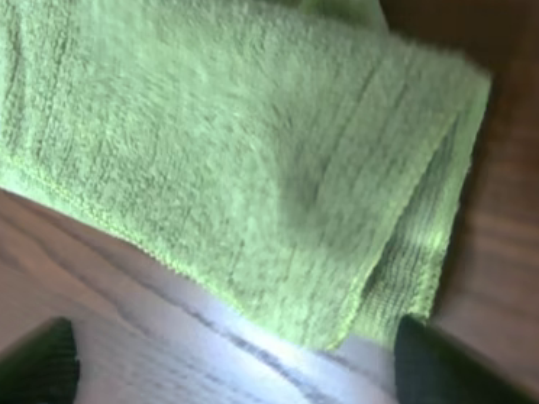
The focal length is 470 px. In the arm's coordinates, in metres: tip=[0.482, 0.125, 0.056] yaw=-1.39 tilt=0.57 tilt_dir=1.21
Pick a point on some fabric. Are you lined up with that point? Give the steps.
Fabric: pixel (161, 76)
Where the gripper would land: (304, 283)
Error right in the image ≈ -0.048 m
Error up in the image ≈ 0.059 m
Image right, in the arm's axes = (cos(yaw), sin(yaw)) = (cos(-1.39), sin(-1.39)) = (0.180, -0.984)
Image up, in the arm's axes = (-sin(yaw), cos(yaw)) = (0.984, 0.180)
Move = error right × image right + error up × image up = -0.048 × (0.180, -0.984) + 0.059 × (0.984, 0.180) = (0.049, 0.058) m
New position = tip + move = (0.482, 0.125) + (0.049, 0.058) = (0.531, 0.183) m
Length of the move = √(0.049² + 0.058²) = 0.076 m
Lined up (within 0.02 m)? 0.076 ≥ 0.02, so no
